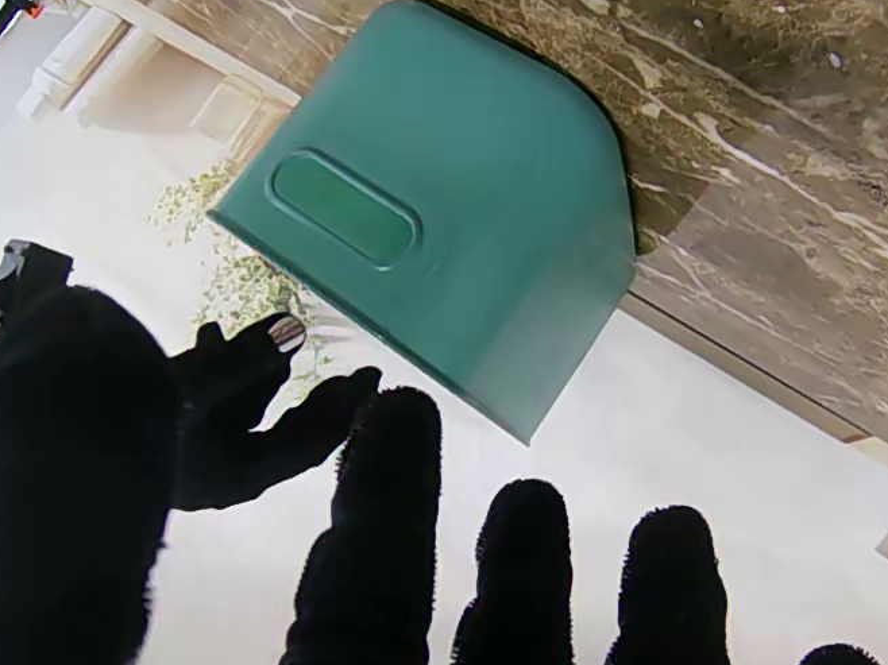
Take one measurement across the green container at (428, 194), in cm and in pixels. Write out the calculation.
True span ≈ 14.1 cm
Edges: (367, 328), (551, 71)
Span in pixels = sqrt((551 - 367)^2 + (328 - 71)^2) = 316 px
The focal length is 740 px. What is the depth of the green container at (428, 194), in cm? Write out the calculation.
Depth = focal length * true span / span in pixels = 740 * 14.1 / 316 = 33.0 cm
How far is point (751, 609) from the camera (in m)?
0.584
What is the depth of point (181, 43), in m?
0.859
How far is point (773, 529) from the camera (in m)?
0.592
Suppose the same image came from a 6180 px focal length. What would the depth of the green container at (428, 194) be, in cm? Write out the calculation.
Depth = focal length * true span / span in pixels = 6180 * 14.1 / 316 = 275.8 cm
